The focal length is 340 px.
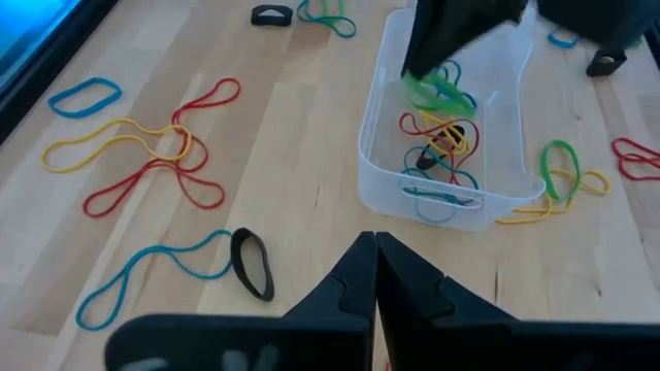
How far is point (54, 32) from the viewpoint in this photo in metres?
0.380

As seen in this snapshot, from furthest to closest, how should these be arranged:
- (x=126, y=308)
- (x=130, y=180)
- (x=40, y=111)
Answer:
(x=40, y=111) → (x=130, y=180) → (x=126, y=308)

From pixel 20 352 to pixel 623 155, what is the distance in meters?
0.566

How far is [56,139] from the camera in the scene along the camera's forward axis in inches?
13.01

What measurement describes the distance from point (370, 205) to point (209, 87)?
22.7cm

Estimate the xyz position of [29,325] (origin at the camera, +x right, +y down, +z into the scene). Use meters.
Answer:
(-0.228, 0.102, 0.248)

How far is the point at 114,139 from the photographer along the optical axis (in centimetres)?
33.3

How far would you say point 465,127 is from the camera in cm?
36.0

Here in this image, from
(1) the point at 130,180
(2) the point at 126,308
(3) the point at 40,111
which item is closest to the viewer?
(2) the point at 126,308

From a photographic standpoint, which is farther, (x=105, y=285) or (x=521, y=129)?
(x=521, y=129)

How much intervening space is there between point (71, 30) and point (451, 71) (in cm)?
44.2

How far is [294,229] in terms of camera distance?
295mm

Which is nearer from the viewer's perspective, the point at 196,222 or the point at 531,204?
the point at 196,222

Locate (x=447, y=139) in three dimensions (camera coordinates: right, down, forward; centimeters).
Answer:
(11.2, -4.9, 32.5)

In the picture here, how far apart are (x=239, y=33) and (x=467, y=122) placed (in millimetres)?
298

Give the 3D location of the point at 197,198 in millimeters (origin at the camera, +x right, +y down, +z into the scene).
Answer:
(-124, 8, 306)

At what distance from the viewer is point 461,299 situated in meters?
0.063

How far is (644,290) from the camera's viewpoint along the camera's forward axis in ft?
0.926

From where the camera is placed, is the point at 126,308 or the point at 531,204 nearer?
the point at 126,308

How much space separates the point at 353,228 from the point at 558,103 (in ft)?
0.965

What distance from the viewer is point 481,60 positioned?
1.172 ft

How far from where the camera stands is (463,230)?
302 mm

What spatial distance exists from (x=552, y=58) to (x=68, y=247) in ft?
1.870
